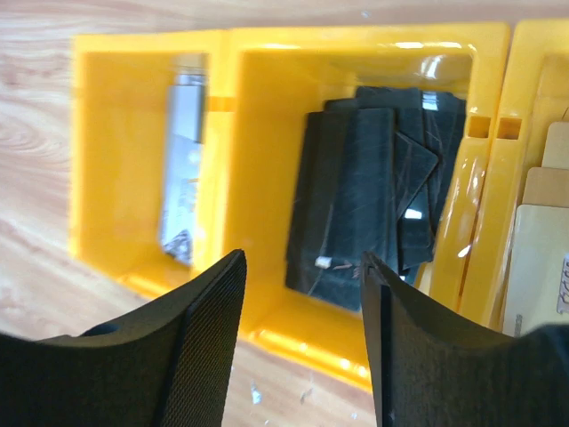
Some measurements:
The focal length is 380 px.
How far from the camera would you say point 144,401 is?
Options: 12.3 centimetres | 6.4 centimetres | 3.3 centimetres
6.4 centimetres
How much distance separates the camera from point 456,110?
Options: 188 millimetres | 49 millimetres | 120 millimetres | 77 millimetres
188 millimetres
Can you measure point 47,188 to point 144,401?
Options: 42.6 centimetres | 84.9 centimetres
42.6 centimetres
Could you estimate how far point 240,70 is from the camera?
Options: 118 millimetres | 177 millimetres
177 millimetres
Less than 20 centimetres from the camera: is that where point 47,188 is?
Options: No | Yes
No
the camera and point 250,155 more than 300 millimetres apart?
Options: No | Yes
No
